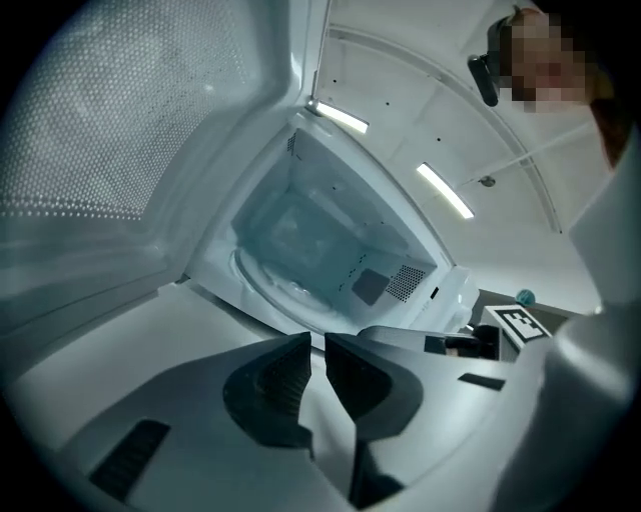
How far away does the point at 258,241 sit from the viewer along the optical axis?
37.7 cm

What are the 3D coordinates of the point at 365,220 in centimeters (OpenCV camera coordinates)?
(10.3, -8.4, 31.9)

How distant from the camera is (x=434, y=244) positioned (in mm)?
196

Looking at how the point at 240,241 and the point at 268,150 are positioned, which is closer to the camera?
the point at 268,150

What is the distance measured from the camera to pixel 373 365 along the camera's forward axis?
6.0cm

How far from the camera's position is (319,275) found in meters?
0.431

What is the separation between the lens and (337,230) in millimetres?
414

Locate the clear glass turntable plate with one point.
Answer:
(285, 286)

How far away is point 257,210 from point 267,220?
5.5cm

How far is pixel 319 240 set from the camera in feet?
1.351

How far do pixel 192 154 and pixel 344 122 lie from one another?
0.501 ft

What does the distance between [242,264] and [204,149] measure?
0.485 ft

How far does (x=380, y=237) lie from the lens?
32.3 cm

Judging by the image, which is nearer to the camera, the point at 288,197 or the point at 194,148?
the point at 194,148

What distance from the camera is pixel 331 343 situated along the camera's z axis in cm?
9.4

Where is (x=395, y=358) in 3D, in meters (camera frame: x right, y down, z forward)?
(0.039, 0.051, 0.063)

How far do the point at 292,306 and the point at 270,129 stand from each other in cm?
19.7

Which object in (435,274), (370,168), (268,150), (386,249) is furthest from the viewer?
(386,249)
